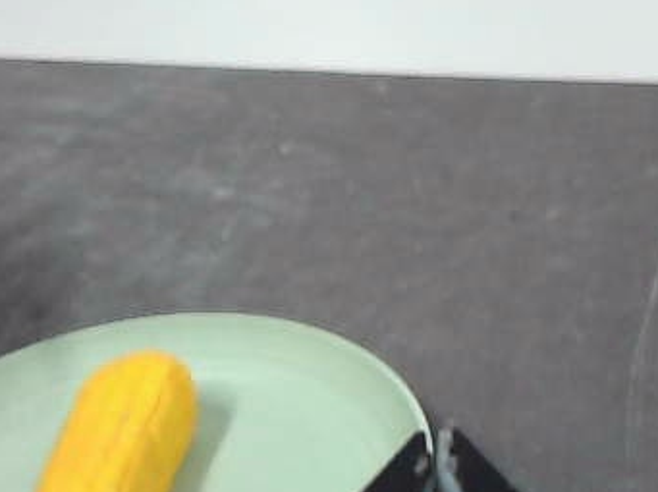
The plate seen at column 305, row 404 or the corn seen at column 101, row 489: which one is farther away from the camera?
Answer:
the plate
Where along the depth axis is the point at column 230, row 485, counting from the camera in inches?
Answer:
12.8 inches
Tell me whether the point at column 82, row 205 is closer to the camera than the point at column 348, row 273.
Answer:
no
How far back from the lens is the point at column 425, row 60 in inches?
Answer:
31.1 inches
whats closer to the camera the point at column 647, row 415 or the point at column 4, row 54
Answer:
the point at column 647, row 415
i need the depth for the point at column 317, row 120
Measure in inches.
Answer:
27.4 inches
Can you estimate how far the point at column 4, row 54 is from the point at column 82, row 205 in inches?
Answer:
15.5 inches
